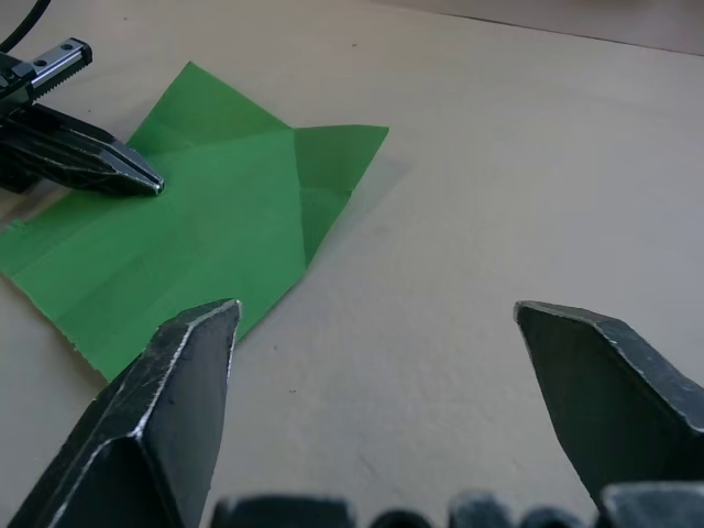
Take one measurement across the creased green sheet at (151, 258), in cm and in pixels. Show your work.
Physical size ≈ 13.4 cm
Endpoints: (66, 336), (294, 129)
Size in the image = √((294 − 66)² + (336 − 129)²) = 308 px
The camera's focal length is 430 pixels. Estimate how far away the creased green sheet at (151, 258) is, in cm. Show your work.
Depth = focal length × physical size / size in the image = 430 × 13.4 / 308 = 18.7 cm
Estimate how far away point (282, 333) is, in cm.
14.3
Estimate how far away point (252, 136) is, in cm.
21.5
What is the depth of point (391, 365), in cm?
13.1
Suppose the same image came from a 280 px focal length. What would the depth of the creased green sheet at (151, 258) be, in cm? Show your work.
Depth = focal length × physical size / size in the image = 280 × 13.4 / 308 = 12.2 cm
